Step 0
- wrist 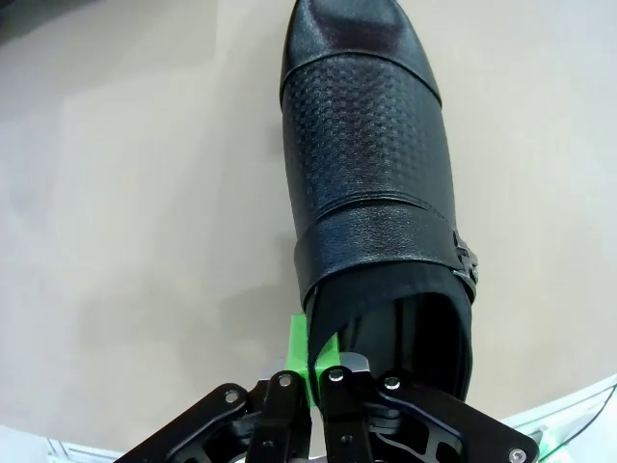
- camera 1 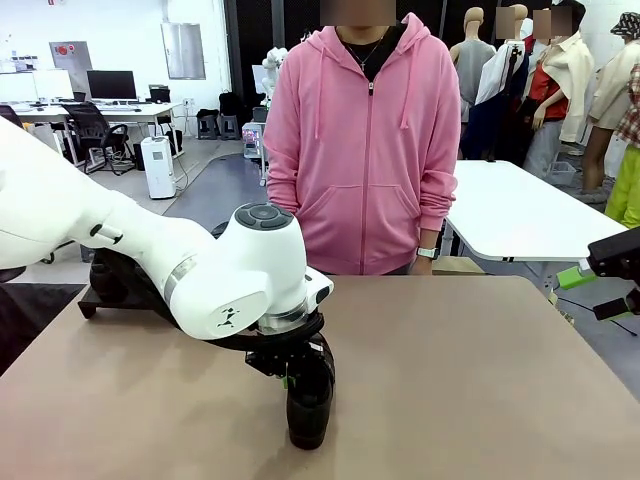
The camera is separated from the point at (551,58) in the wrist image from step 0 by 0.187m.
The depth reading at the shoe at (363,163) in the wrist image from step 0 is 0.137m.
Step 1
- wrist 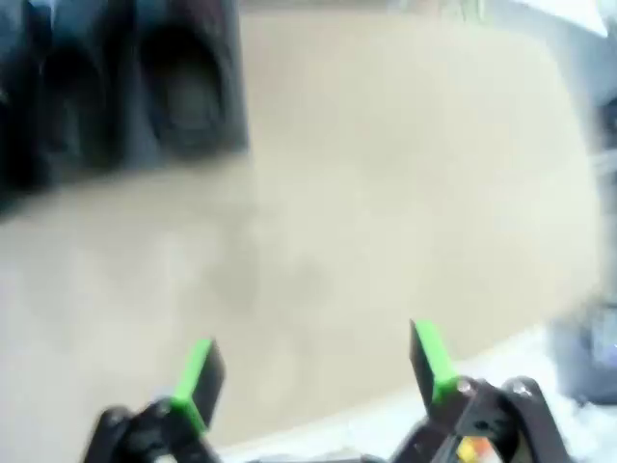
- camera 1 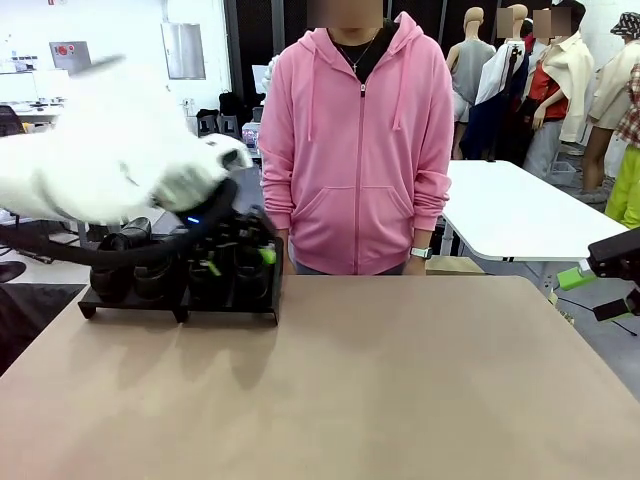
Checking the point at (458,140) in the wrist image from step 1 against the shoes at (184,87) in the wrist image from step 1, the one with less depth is the shoes at (184,87) in the wrist image from step 1.
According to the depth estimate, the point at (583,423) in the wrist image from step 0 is 0.400m from the camera.
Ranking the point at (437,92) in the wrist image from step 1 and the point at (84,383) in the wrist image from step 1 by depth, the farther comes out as the point at (437,92) in the wrist image from step 1.
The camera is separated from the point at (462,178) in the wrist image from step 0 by 0.202m.
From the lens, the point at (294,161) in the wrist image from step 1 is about 0.414m away.
